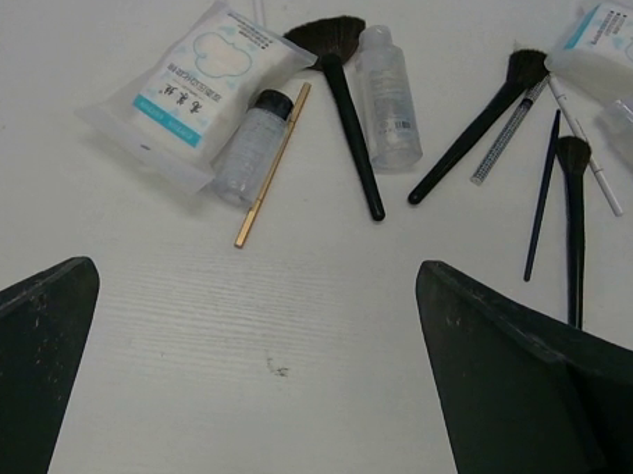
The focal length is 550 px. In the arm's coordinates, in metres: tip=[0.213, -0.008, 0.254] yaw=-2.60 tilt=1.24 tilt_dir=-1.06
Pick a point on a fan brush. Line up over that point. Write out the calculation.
Fan brush: pixel (345, 116)
Going straight down, the gripper lands at: (241, 353)
Error right in the picture ~ 0.079 m
Error up in the picture ~ 0.185 m
Picture right, in the arm's axes = (cos(yaw), sin(yaw)) = (cos(-2.60), sin(-2.60)) = (-0.857, -0.516)
Picture up, in the arm's axes = (-sin(yaw), cos(yaw)) = (0.516, -0.857)
Move = error right * picture right + error up * picture up = 0.079 * (-0.857, -0.516) + 0.185 * (0.516, -0.857) = (0.028, -0.199) m
Goal = tip + move = (0.213, -0.008) + (0.028, -0.199) = (0.241, -0.207) m
Distance to move = sqrt(0.028**2 + (-0.199)**2) = 0.201 m
Lined up before moving (within 0.02 m)? 0.201 >= 0.02, so no
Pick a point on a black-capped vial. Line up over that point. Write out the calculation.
Black-capped vial: pixel (252, 150)
Going straight down, the gripper lands at: (241, 353)
Error right in the picture ~ 0.004 m
Error up in the picture ~ 0.142 m
Picture right, in the arm's axes = (cos(yaw), sin(yaw)) = (cos(-2.60), sin(-2.60)) = (-0.857, -0.516)
Picture up, in the arm's axes = (-sin(yaw), cos(yaw)) = (0.516, -0.857)
Move = error right * picture right + error up * picture up = 0.004 * (-0.857, -0.516) + 0.142 * (0.516, -0.857) = (0.070, -0.124) m
Goal = tip + move = (0.213, -0.008) + (0.070, -0.124) = (0.283, -0.132) m
Distance to move = sqrt(0.070**2 + (-0.124)**2) = 0.142 m
Lined up before moving (within 0.02 m)? 0.142 >= 0.02, so no
